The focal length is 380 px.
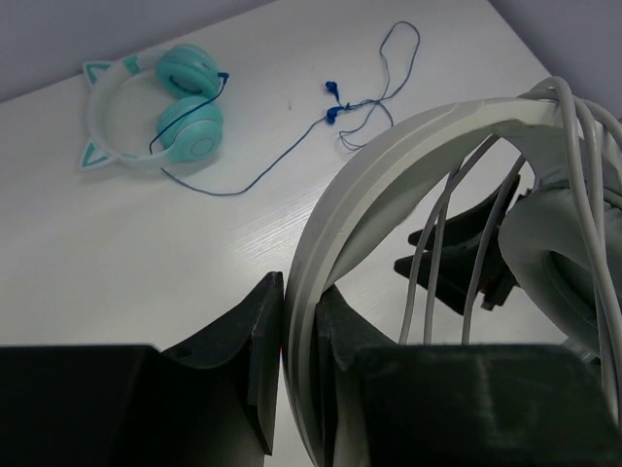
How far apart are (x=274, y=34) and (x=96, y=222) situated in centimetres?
40.0

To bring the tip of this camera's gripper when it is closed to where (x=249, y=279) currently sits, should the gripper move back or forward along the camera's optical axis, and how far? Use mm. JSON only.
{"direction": "forward", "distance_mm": 352}

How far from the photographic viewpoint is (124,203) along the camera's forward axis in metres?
0.506

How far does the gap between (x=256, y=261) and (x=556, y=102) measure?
1.375 feet

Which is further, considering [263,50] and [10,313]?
[263,50]

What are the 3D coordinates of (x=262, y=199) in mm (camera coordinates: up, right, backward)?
(55, -71, -535)

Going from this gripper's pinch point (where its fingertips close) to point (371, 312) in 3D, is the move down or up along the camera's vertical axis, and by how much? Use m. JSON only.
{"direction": "down", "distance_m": 0.082}

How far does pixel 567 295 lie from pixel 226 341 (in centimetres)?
17.5

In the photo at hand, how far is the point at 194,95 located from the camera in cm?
53.7

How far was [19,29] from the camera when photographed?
1.519 ft

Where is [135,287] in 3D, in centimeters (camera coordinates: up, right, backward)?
(-6.1, -22.5, -47.8)

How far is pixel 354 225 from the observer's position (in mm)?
114

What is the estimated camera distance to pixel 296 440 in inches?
17.94

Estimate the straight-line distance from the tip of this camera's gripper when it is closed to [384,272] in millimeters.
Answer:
393

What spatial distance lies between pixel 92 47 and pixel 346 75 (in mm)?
374

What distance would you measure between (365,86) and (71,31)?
1.383 feet

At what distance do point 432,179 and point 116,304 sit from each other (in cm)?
45.6

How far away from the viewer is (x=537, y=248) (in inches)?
7.03

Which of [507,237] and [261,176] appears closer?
[507,237]

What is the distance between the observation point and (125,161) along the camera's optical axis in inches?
19.35

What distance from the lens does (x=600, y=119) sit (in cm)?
13.4

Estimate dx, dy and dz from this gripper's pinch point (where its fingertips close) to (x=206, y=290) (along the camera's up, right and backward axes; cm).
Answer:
(-5.0, -13.2, -34.0)

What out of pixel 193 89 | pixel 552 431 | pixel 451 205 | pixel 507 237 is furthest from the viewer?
pixel 451 205

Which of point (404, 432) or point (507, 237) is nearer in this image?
point (404, 432)

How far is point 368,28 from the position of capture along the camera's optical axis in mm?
646

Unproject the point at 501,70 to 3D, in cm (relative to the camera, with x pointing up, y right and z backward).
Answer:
(29.4, 32.7, -65.8)

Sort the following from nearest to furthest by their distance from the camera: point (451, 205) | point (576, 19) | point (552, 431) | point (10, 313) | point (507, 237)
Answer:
point (552, 431)
point (507, 237)
point (10, 313)
point (451, 205)
point (576, 19)
